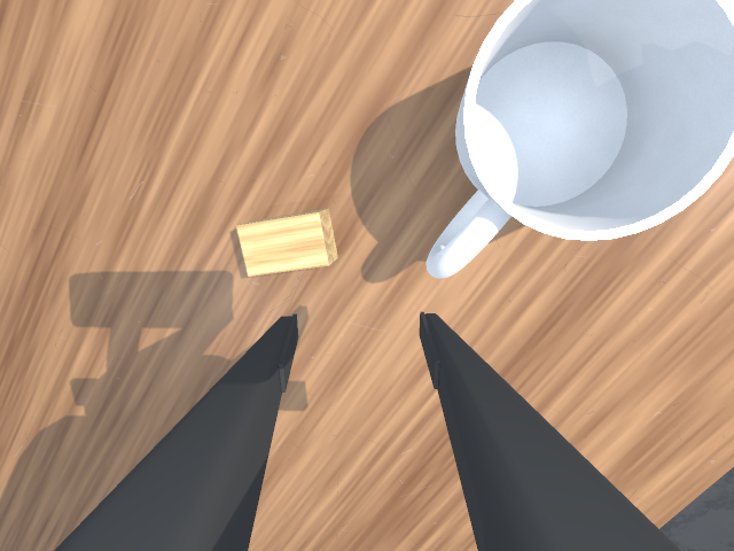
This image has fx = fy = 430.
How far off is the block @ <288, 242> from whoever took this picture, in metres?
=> 0.209 meters.
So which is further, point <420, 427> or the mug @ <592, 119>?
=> Point <420, 427>.
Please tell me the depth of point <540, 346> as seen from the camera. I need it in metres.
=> 0.222 meters.
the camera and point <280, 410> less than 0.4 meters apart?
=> Yes.
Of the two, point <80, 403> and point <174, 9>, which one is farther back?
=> Point <80, 403>.
